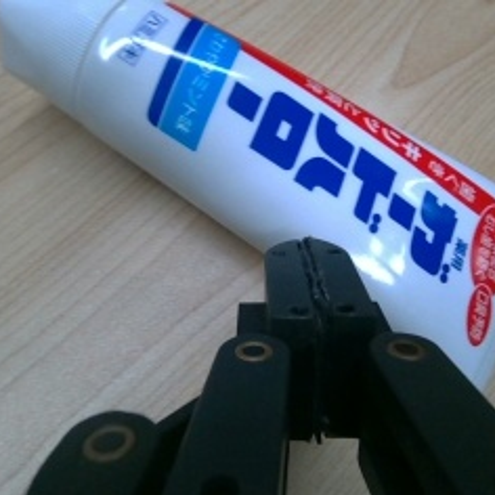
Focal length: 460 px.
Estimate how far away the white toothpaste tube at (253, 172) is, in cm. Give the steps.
True size: about 4.3 cm
Edges: (222, 223), (311, 81)
Size in the image = sqrt((311 - 222)^2 + (223 - 81)^2) = 168 px
Depth = focal length * true size / size in the image = 460 * 4.3 / 168 = 11.8 cm
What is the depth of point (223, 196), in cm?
11.6
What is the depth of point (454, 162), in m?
0.12
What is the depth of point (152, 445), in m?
0.06
